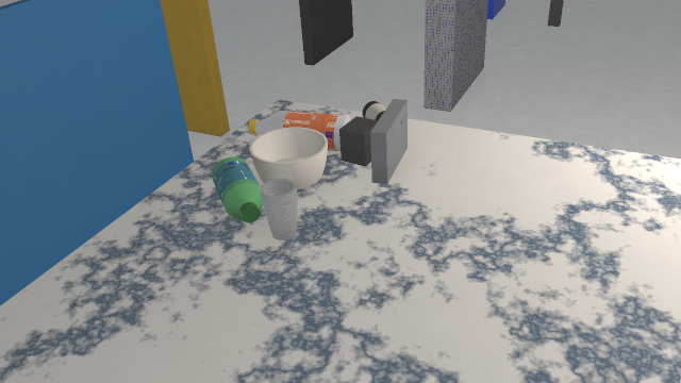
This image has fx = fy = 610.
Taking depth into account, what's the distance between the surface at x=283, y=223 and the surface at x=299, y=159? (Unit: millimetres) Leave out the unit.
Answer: 253
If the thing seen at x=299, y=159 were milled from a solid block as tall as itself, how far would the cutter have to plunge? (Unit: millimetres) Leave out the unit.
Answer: 56
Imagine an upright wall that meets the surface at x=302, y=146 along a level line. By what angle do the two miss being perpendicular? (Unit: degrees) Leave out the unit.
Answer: 76
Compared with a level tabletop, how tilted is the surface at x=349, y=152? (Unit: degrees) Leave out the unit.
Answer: 90
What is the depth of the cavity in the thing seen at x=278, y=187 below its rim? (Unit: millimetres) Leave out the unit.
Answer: 77
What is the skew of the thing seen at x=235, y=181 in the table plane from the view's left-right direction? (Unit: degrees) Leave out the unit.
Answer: 69
